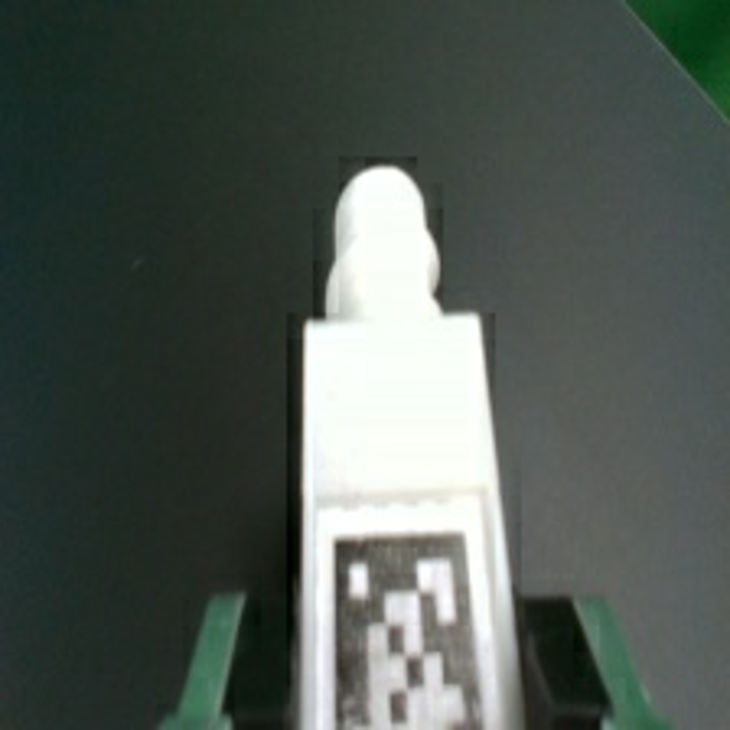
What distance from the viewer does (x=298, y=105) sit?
0.511 feet

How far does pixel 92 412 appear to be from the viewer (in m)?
0.122

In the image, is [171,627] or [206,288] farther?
[206,288]

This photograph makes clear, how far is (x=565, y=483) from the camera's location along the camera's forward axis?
4.65 inches

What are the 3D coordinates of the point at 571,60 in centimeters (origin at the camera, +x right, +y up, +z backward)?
(6.5, 5.4, -16.6)

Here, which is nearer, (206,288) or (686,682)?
(686,682)

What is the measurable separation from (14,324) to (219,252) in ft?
0.165

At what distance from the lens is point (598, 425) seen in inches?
4.85

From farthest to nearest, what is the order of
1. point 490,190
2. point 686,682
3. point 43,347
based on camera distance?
point 490,190 > point 43,347 > point 686,682

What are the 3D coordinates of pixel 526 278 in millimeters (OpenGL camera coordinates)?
(41, 12, -137)

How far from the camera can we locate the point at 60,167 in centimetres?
14.5

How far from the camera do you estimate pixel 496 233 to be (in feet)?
0.464

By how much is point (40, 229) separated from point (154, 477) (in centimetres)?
5.7

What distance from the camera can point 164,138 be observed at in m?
0.150

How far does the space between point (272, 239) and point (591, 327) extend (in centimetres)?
8.4

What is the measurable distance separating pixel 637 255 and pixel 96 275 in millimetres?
143

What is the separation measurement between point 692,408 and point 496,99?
73mm

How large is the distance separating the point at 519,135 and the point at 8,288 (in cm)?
14.1

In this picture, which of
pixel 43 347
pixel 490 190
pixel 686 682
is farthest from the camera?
pixel 490 190

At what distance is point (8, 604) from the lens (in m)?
0.107

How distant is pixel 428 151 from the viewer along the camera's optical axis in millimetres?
151

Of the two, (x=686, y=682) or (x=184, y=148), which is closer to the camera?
(x=686, y=682)

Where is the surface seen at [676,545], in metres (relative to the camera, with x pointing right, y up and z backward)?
(0.068, -0.023, -0.114)
